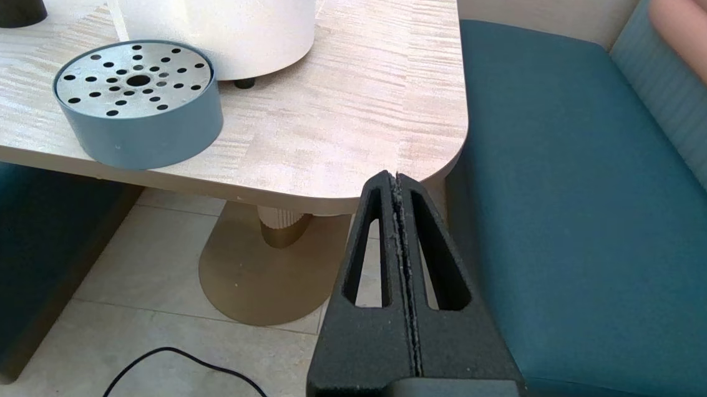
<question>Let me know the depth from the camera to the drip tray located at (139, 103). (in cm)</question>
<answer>About 29.7 centimetres.</answer>
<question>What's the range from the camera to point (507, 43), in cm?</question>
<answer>About 124.4 centimetres.</answer>
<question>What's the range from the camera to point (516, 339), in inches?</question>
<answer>About 22.9 inches.</answer>
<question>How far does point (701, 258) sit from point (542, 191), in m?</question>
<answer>About 0.297 metres.</answer>
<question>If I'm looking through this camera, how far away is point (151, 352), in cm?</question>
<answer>About 89.7 centimetres.</answer>
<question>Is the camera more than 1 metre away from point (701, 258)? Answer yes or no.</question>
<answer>No.</answer>
